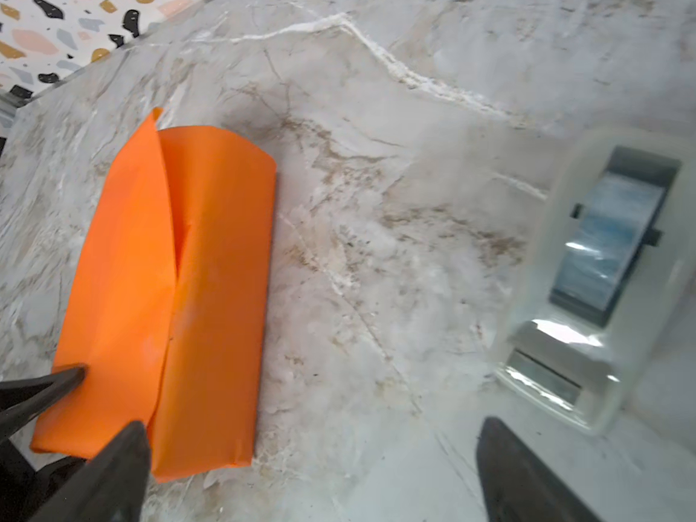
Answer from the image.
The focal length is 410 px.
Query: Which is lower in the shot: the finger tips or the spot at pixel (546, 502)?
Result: The spot at pixel (546, 502)
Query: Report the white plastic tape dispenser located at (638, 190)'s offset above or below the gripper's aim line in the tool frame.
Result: 0.027 metres up
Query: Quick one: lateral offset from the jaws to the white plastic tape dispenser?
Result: 0.118 metres right
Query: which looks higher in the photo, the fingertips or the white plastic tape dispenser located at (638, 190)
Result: The white plastic tape dispenser located at (638, 190)
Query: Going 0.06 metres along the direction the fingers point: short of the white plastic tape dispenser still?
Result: Yes
